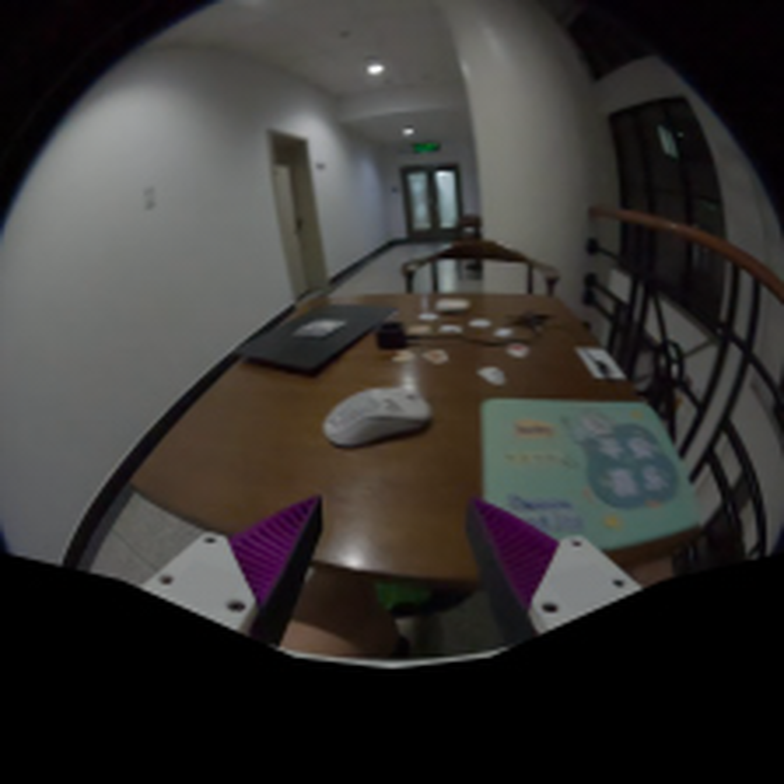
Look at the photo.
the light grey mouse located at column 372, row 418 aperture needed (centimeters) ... 6.4
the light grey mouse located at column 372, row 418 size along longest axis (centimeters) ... 12.4
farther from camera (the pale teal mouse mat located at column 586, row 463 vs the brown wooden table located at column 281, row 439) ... brown wooden table
